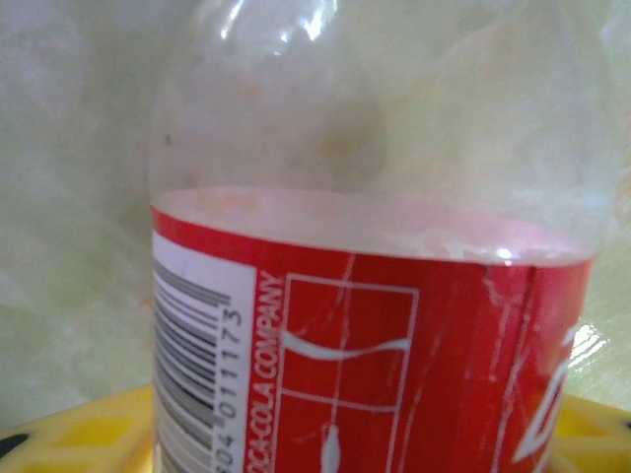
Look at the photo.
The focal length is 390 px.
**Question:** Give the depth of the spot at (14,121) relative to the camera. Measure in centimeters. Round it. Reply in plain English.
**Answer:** The spot at (14,121) appears at a camera distance of 11 centimeters.

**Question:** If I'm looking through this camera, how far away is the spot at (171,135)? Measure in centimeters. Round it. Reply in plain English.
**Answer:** Looking through the camera, the spot at (171,135) is about 10 centimeters away.

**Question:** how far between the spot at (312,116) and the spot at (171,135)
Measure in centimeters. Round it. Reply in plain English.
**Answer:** distance from the spot at (312,116) to the spot at (171,135) is roughly 4 centimeters

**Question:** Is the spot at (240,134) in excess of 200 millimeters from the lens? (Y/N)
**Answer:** N.

